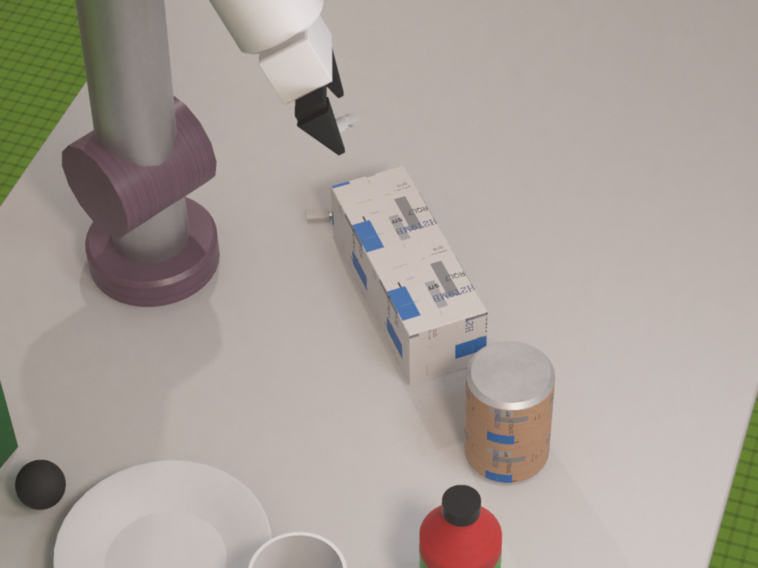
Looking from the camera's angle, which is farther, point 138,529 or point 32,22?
point 32,22

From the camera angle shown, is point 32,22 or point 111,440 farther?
point 32,22

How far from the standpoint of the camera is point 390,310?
1.651 meters

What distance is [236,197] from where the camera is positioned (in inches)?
72.05

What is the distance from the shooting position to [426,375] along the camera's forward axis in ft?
5.450

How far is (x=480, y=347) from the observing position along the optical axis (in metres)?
1.661

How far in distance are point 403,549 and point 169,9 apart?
0.755 metres

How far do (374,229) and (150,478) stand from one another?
313 mm

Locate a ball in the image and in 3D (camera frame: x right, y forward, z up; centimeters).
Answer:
(40, 484), at (-28.5, 155.1, -16.9)

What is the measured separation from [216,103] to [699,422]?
0.624 m

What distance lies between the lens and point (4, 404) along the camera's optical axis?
1.579 metres

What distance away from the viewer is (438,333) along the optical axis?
1.625 metres

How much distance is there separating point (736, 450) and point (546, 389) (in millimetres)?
204

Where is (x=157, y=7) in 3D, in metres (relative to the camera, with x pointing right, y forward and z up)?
(-0.182, 1.513, 0.227)

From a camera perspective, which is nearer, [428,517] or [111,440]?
[428,517]

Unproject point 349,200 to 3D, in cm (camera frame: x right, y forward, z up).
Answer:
(-2.8, 172.4, 7.8)

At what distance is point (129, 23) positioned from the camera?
1.502 m

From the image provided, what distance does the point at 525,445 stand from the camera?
1548 millimetres
